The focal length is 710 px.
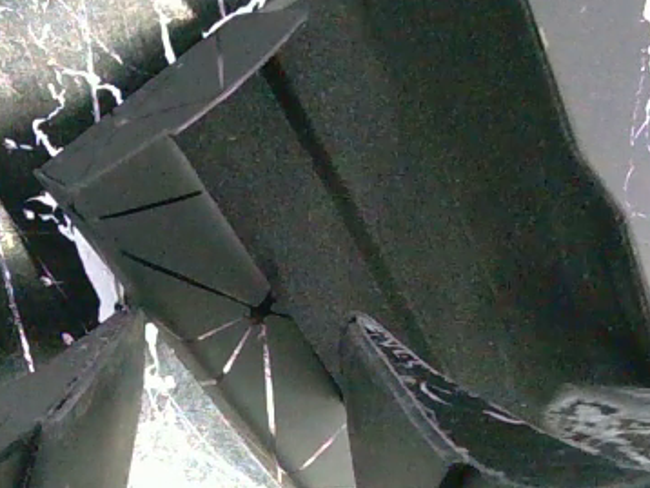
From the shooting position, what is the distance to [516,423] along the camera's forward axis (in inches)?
3.62

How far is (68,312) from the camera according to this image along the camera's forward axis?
14.0cm

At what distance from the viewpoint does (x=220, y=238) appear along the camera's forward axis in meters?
0.125

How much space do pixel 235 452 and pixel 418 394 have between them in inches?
3.48

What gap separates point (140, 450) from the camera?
0.158 m

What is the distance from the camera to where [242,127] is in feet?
0.477

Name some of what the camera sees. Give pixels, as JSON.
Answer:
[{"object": "case", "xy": [425, 158]}]

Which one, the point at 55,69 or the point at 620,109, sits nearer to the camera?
the point at 55,69

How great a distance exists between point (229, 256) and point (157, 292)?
1.5 cm

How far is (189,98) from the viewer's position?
0.124m

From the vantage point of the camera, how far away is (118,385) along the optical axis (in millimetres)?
117

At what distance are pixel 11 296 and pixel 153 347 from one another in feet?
0.112

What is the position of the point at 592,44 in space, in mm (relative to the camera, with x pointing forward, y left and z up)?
(219, -79, 60)

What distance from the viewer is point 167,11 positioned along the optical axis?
0.453 ft

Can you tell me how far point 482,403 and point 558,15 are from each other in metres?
0.145

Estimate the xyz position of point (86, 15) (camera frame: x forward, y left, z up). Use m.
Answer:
(0.129, 0.045, 0.043)

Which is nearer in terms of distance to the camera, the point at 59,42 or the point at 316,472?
the point at 59,42

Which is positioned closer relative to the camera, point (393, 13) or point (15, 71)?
point (15, 71)
